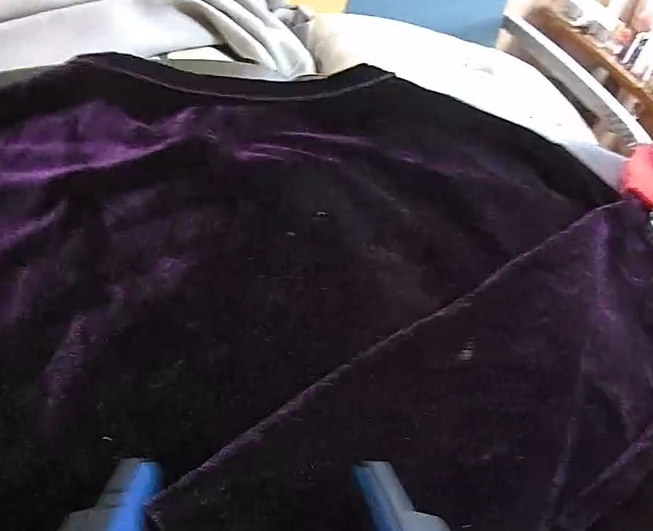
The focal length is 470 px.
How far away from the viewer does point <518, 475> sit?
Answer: 5.4 inches
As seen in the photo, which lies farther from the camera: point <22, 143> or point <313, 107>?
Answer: point <313, 107>
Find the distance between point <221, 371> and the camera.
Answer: 5.4 inches
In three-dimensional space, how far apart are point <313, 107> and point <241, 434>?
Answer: 7.1 inches
